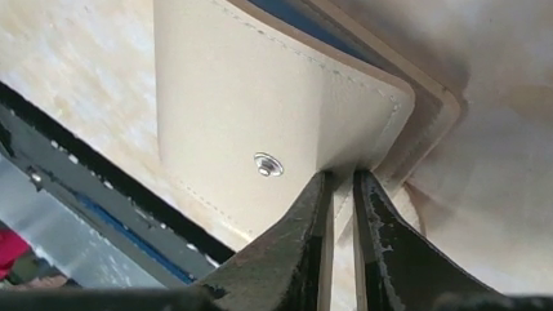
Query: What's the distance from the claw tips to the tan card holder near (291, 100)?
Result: It's 3 centimetres.
